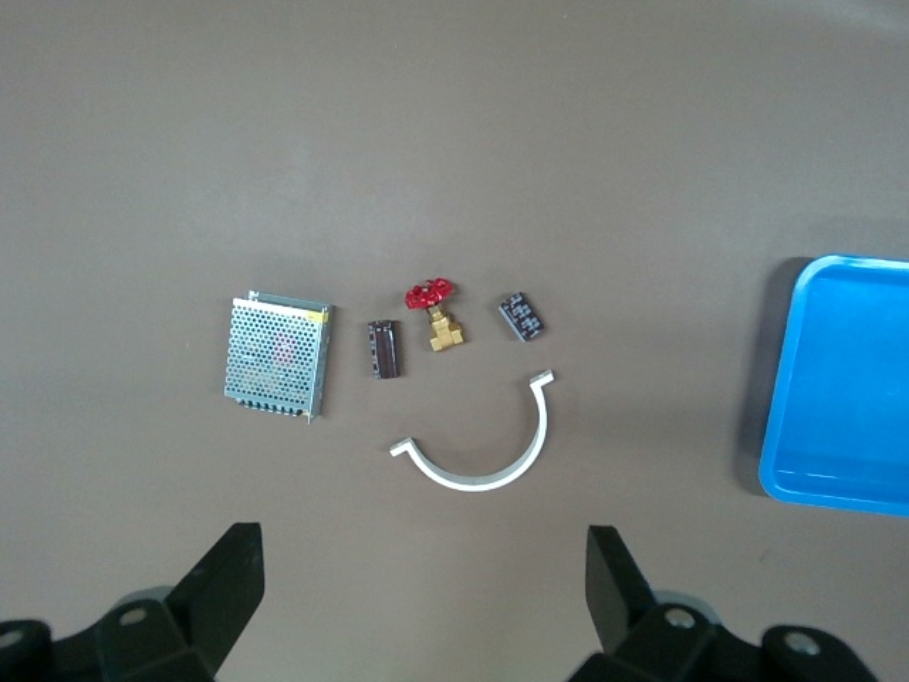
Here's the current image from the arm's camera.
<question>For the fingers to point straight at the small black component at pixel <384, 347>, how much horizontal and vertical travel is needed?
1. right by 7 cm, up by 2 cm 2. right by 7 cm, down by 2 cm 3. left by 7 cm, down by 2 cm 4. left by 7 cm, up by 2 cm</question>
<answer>4. left by 7 cm, up by 2 cm</answer>
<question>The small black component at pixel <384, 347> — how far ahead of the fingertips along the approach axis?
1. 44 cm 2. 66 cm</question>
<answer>1. 44 cm</answer>
